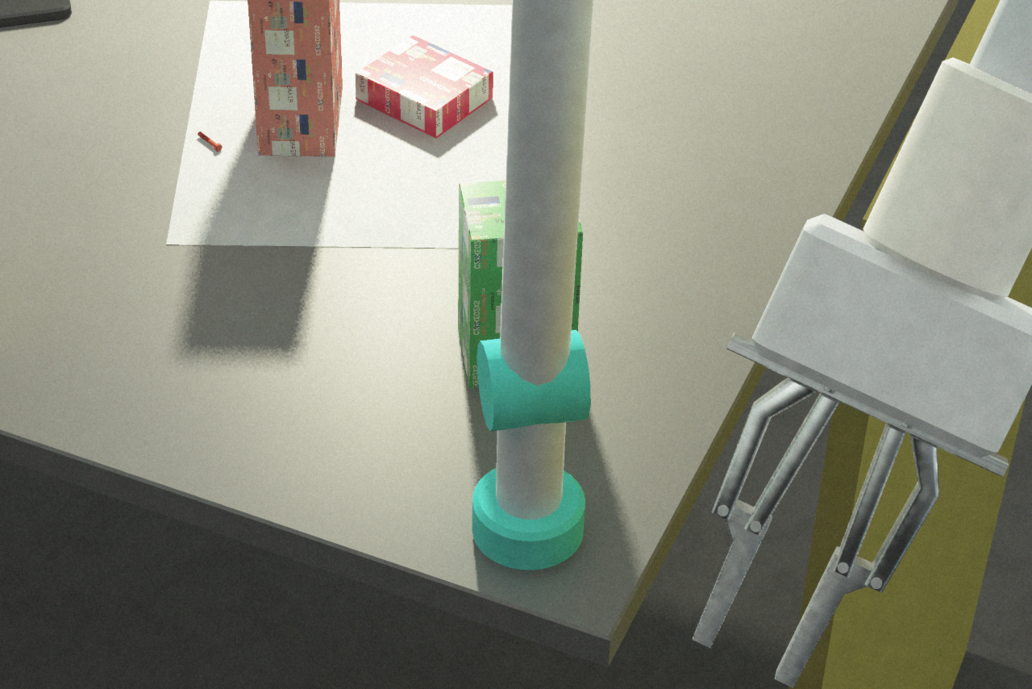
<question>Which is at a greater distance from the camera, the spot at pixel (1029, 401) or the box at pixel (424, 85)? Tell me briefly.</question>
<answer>The spot at pixel (1029, 401), it's more distant.</answer>
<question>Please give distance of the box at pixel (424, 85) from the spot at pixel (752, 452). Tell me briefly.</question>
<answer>About 0.95 m, straight-line.</answer>
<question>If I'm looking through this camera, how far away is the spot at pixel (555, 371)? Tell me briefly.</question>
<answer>Estimated at 1.35 m.</answer>
